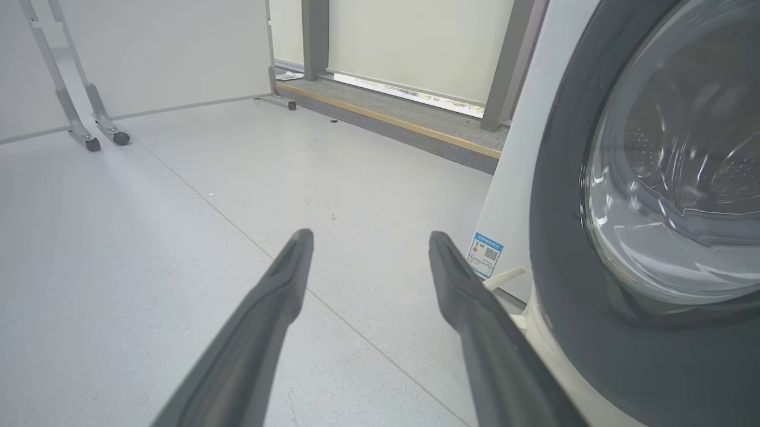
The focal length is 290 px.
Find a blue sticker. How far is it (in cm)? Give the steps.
Location: (487, 254)
Edges: (469, 250), (496, 261)
Span in pixels = √((496 - 469)² + (261 - 250)²) = 29 px
True span ≈ 6.7 cm
Depth = focal length × true span / span in pixels = 290 × 6.7 / 29 = 67.0 cm
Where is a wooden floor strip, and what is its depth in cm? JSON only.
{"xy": [404, 121], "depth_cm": 156.4}
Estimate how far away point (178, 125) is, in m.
1.614
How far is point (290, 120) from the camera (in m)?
1.798
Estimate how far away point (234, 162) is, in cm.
125.9
